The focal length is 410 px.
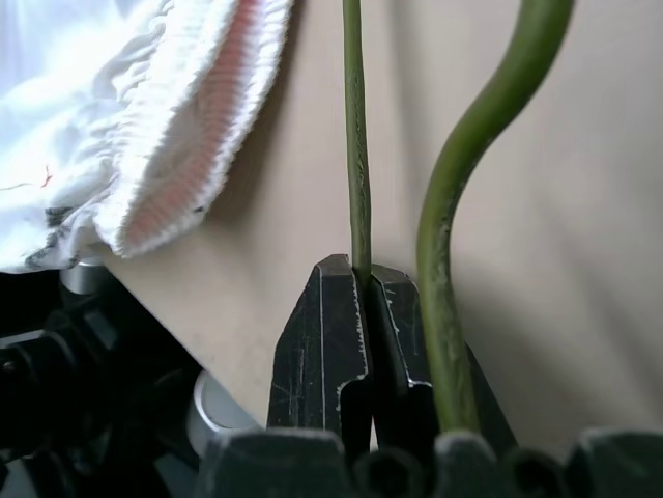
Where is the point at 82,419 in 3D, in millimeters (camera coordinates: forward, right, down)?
(292, -176, 122)

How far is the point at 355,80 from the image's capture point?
0.097 meters

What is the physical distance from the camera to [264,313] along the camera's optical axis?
119 millimetres

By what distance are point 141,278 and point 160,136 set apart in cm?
6.1

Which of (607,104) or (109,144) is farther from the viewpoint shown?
(109,144)

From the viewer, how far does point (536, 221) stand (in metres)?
0.080

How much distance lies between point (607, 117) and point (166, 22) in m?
0.115

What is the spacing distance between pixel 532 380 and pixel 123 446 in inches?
12.57

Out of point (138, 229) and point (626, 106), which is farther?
point (138, 229)

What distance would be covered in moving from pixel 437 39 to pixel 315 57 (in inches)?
1.26

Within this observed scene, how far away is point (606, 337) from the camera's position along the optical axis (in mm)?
75

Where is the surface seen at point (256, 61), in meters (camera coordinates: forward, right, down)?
(0.114, -0.020, -0.052)

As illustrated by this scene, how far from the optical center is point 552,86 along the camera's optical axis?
78 mm

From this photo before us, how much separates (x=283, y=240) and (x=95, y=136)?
0.227ft

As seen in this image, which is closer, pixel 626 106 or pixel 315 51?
pixel 626 106

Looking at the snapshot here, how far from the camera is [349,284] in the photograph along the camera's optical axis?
7.7 centimetres

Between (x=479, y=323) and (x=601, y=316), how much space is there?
0.85 inches

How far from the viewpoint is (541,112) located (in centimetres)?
7.9

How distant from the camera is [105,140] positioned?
0.400 ft

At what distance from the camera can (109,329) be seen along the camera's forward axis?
32.4cm

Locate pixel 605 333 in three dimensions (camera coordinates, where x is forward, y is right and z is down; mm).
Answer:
(75, 51, 15)
